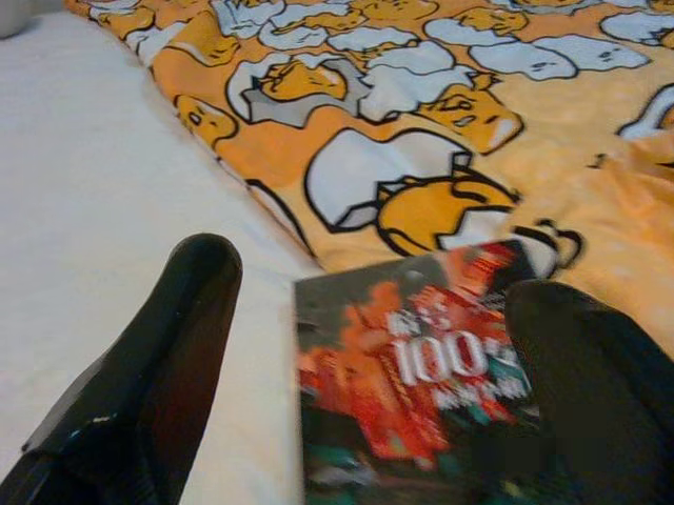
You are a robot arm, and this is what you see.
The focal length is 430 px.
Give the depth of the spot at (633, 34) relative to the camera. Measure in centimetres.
Depth: 55.6 cm.
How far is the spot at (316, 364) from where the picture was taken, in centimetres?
That's 22.6 cm.
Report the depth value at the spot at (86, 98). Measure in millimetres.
It's roughly 511 mm from the lens.
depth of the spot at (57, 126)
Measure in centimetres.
45.9 cm from the camera.
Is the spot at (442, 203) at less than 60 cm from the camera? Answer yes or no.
yes
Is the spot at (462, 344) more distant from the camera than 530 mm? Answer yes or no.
no
